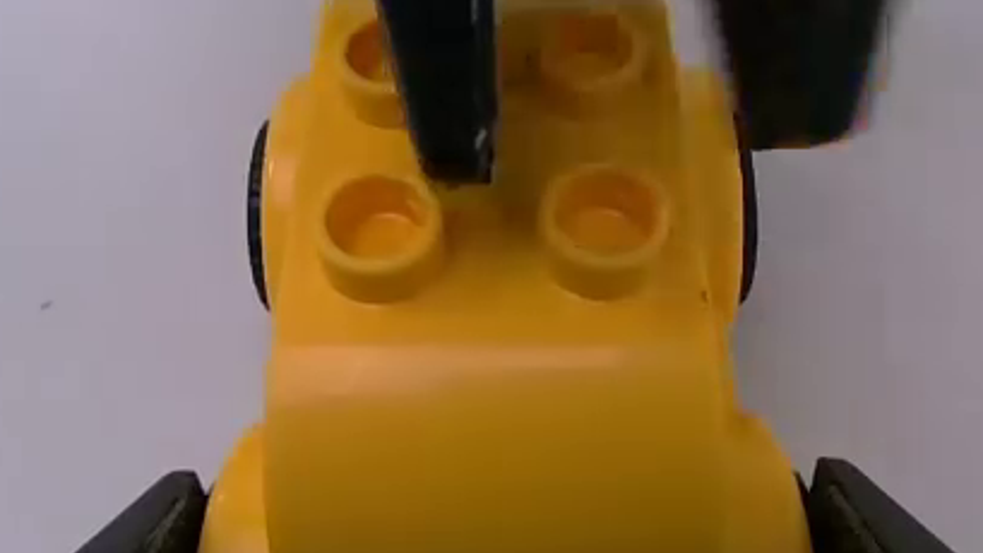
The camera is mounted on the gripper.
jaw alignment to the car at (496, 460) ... left by 0.1 centimeters; up by 2.3 centimeters
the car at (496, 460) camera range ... 7.0 centimeters
